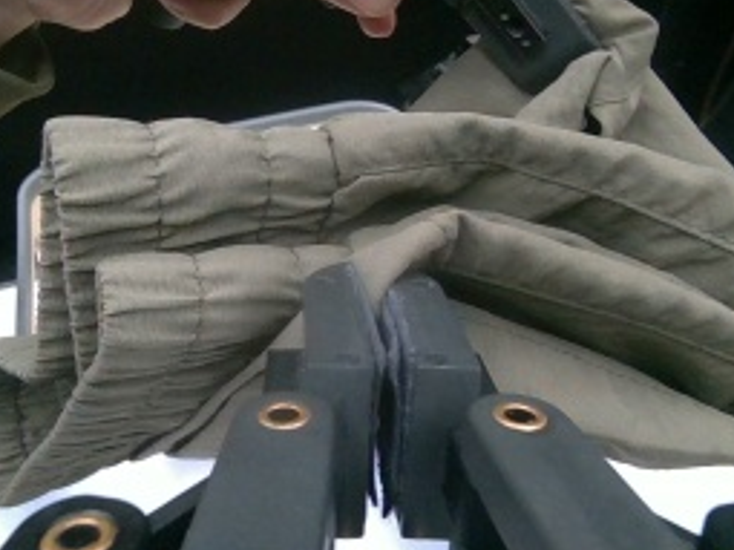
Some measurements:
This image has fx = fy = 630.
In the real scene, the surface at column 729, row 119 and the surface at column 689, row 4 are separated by 0.25 meters, point to point.
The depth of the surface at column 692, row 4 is 1.23 meters.
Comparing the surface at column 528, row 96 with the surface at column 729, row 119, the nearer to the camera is the surface at column 528, row 96.
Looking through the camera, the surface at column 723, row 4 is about 1.20 meters away.
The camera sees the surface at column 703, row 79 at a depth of 1.30 meters.
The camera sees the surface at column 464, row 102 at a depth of 0.20 meters.
